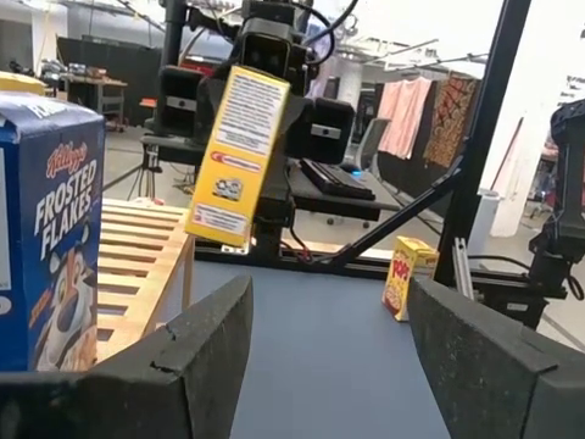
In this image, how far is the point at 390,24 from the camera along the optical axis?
5.149m

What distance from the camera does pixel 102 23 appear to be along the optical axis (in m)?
4.944

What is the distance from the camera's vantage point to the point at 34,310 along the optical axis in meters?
0.126

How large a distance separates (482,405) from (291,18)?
426 millimetres

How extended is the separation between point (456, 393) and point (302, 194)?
1.071m

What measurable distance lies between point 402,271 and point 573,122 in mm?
454

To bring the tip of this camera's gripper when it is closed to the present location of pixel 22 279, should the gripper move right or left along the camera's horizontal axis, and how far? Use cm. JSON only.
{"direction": "left", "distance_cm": 9.2}

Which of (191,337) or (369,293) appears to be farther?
(369,293)

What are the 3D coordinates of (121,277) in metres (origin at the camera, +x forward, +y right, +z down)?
(0.287, -0.125, 0.042)

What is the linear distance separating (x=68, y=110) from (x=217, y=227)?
0.131m

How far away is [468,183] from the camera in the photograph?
736 millimetres

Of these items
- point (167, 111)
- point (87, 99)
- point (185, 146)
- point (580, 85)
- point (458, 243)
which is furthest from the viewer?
point (87, 99)

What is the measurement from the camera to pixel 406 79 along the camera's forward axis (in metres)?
5.470

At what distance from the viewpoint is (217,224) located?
26.5 centimetres

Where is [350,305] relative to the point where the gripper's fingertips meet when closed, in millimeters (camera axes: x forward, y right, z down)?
(552, 86, 124)

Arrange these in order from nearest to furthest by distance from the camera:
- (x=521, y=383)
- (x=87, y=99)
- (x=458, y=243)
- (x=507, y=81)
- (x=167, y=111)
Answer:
(x=521, y=383) → (x=167, y=111) → (x=507, y=81) → (x=458, y=243) → (x=87, y=99)

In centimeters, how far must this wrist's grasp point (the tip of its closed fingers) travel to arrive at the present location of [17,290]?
9.4

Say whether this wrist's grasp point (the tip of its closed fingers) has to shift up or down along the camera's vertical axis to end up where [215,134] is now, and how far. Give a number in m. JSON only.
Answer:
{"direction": "up", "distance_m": 0.077}

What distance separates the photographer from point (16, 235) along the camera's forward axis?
0.112 m

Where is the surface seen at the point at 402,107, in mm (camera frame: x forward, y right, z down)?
(5536, 1550, -1567)

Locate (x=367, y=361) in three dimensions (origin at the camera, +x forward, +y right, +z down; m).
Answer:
(0.520, 0.099, 0.188)

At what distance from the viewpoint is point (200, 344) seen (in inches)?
2.63

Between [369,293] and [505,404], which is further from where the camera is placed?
[369,293]

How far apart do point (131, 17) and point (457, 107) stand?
420.8cm

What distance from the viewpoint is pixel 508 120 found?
3827 millimetres
